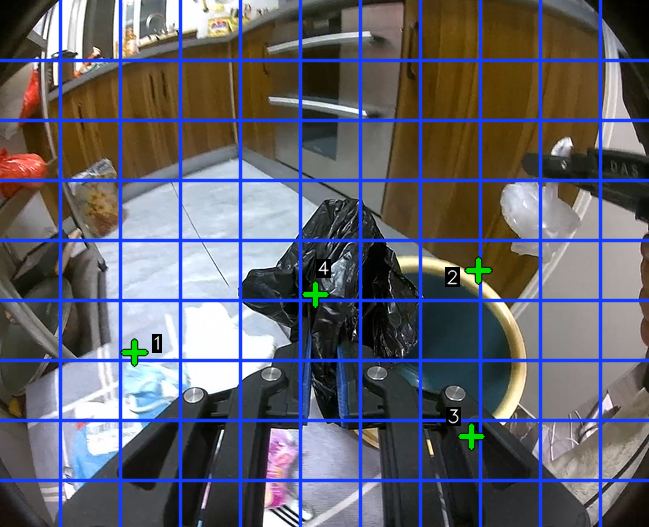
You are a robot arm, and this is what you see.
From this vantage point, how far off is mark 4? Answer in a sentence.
The picture puts mark 4 at a depth of 0.099 meters.
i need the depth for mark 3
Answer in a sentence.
From the lens, mark 3 is about 0.045 meters away.
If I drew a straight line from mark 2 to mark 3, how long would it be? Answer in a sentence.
Mark 2 and mark 3 are 0.555 meters apart.
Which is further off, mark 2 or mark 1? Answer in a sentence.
Between mark 2 and mark 1, the one lying at greater depth is mark 2.
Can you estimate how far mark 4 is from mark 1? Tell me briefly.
Straight-line distance, mark 1 to mark 4: 0.302 meters.
